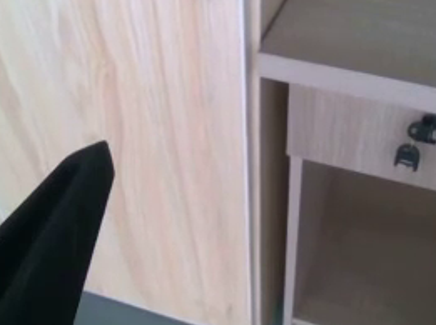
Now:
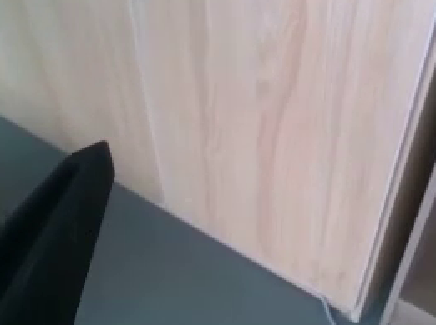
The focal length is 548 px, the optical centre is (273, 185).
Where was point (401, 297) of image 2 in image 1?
[296, 317]
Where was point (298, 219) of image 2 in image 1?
[170, 263]
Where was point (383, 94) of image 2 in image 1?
[215, 131]
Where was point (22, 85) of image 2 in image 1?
out of view
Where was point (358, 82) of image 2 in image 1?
[186, 123]
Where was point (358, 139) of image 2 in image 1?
[204, 178]
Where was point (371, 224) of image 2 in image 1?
[243, 257]
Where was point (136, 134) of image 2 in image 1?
out of view
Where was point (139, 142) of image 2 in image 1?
out of view
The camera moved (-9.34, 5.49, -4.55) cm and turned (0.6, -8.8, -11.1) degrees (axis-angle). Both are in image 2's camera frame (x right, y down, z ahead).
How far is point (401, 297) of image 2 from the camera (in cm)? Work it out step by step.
In image 1: (296, 317)
Lens distortion: small
Without the rotation = (296, 317) rotated by (-0.6, 8.8, 11.1) degrees = (354, 335)
Disparity in x = 354 - 401 = -47 px
Pixels from centre = 354 - 273 = 81 px
Depth = (focal length * move right - pixels from centre * move ahead) / disparity = (548 * (-9.34) - 81 * (-4.55)) / (-47) = (-5118.32 - (-368.55)) / (-47) = -4749.77 / (-47) = 101.1 cm
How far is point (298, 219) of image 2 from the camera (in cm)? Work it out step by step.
In image 1: (170, 263)
Lens distortion: small
Without the rotation = (170, 263) rotated by (-0.6, 8.8, 11.1) degrees = (241, 254)
Disparity in x = 241 - 298 = -57 px
Pixels from centre = 241 - 273 = -32 px
Depth = (focal length * move right - pixels from centre * move ahead) / disparity = (548 * (-9.34) - (-32) * (-4.55)) / (-57) = (-5118.32 - 145.6) / (-57) = -5263.92 / (-57) = 92.3 cm
